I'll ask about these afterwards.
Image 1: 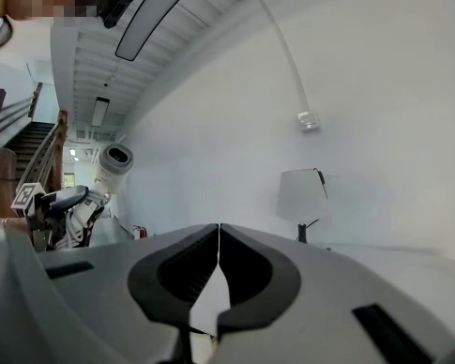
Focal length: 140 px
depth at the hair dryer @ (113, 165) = 22 centimetres
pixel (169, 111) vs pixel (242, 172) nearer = pixel (242, 172)
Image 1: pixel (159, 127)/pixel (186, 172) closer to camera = pixel (186, 172)
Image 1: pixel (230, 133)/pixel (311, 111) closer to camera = pixel (311, 111)
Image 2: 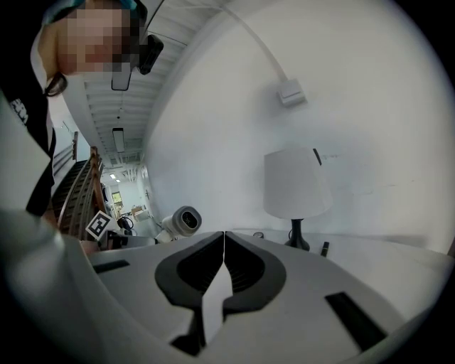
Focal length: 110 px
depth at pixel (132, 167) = 414 centimetres
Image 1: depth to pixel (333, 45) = 42 centimetres
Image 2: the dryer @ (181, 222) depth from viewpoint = 22 centimetres
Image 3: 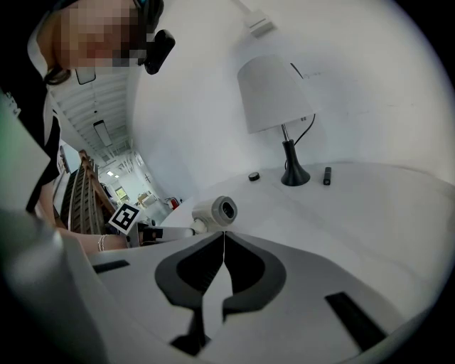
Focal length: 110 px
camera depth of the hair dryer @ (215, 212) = 23 centimetres
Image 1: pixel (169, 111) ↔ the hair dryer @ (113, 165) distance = 148 centimetres
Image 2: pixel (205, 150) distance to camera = 74 centimetres
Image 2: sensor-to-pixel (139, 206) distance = 437 centimetres
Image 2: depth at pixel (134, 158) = 412 centimetres
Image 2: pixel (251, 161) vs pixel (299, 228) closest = pixel (299, 228)
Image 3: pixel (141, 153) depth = 232 centimetres
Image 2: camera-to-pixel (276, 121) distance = 40 centimetres
